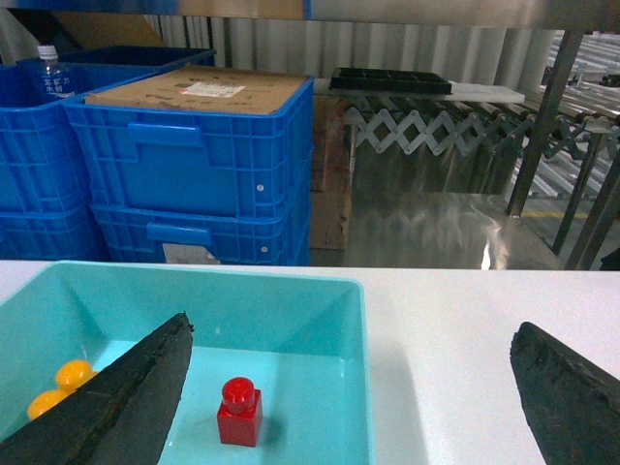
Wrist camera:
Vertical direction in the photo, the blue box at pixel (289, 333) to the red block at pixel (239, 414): down.
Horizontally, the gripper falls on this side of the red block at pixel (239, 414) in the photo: right
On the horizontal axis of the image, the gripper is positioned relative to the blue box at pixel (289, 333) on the right.
